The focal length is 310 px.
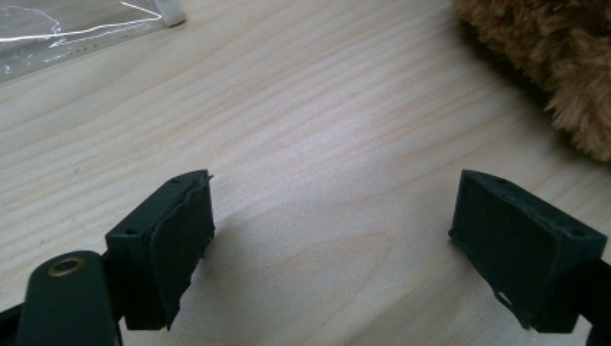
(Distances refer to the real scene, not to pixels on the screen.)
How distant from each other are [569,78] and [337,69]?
8.4 cm

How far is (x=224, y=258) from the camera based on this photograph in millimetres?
101

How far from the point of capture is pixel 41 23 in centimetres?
16.0

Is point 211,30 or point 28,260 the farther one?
point 211,30

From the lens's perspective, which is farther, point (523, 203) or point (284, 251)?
point (284, 251)

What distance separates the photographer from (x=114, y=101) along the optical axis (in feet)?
0.44

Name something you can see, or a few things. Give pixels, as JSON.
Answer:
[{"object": "clear plastic bag", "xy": [65, 28]}]

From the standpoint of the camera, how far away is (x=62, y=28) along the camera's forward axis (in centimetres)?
15.8

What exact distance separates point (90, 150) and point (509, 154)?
0.16 metres

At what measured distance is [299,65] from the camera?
0.462 ft

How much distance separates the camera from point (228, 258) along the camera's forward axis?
101 millimetres

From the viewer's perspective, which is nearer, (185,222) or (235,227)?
(185,222)

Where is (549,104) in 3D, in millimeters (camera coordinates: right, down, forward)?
(94, -26, 118)

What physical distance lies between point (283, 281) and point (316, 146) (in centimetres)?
5.1

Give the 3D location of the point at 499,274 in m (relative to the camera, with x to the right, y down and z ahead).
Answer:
(0.046, 0.024, 0.073)

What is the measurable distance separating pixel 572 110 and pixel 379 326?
10.0cm

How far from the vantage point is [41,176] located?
0.384 ft

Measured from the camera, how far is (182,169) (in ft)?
0.39
